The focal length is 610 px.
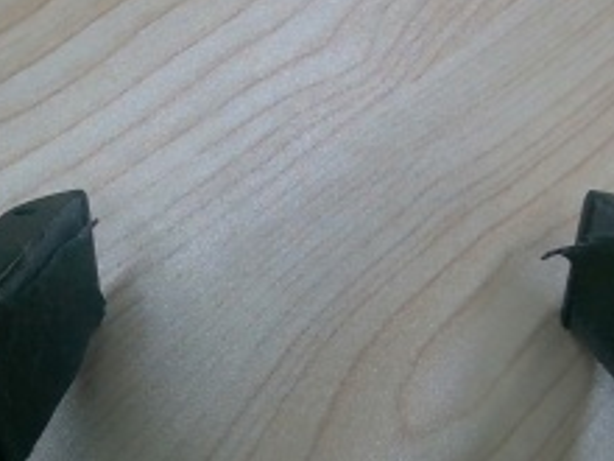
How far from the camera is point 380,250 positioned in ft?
0.355

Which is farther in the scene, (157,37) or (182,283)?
(157,37)

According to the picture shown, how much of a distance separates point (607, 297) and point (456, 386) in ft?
0.089

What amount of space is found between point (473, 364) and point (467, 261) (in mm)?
18

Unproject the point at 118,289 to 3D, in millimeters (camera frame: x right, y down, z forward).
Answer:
(-32, 10, 103)

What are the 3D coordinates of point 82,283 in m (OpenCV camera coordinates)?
(-0.032, 0.008, 0.085)

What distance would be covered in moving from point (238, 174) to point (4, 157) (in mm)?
45

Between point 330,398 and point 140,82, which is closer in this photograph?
point 330,398

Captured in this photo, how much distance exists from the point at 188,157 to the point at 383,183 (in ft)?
0.122

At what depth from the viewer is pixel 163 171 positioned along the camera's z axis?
113mm

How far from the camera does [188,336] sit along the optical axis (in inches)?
3.94

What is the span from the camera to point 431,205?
4.43 inches

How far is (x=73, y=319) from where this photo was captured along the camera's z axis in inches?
3.24

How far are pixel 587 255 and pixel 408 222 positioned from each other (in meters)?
0.032

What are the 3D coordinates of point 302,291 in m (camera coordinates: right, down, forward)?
(-0.001, 0.011, 0.104)

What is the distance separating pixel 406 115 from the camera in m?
0.121

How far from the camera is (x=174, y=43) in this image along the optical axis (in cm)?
12.7

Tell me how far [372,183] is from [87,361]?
2.33 inches

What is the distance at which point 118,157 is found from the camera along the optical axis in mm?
114

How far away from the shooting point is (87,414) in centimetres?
9.4
